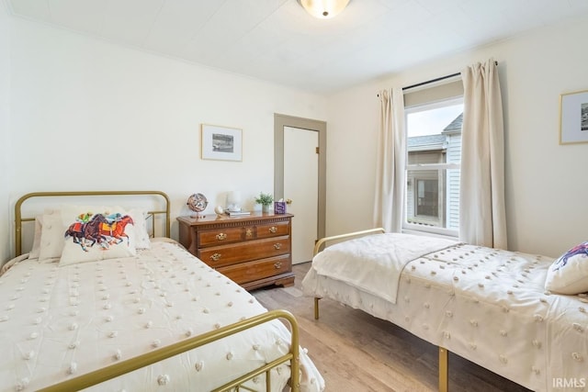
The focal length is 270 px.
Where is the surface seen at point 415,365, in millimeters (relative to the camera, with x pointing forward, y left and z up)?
(1822, -830, -1159)

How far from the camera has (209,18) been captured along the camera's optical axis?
7.04 ft

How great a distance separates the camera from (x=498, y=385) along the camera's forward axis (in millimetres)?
1643

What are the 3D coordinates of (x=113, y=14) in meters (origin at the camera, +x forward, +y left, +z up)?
(2.08, 1.41, 1.42)

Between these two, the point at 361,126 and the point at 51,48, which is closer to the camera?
the point at 51,48

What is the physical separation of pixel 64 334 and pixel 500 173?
124 inches

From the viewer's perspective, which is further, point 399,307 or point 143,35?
point 143,35

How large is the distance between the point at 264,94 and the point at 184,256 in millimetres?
2390

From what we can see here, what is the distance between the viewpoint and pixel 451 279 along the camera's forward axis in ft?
5.38

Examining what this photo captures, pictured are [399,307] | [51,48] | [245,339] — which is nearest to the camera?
[245,339]

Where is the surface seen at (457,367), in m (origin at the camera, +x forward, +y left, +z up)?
(1.81, -1.11, -1.16)

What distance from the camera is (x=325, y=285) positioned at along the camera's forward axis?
233 centimetres

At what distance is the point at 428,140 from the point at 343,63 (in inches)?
52.5

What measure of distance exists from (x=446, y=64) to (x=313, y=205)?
2.39m

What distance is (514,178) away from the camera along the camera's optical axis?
2445mm

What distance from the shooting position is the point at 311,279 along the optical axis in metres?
2.43

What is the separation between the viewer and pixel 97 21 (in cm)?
218

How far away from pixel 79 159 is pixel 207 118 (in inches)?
50.5

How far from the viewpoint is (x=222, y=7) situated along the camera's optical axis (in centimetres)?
200

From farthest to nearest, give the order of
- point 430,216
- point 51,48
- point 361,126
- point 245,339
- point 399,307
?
point 361,126, point 430,216, point 51,48, point 399,307, point 245,339

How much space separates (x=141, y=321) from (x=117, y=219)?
49.6 inches

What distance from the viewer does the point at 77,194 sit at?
234 cm

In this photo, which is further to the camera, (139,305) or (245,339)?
(139,305)
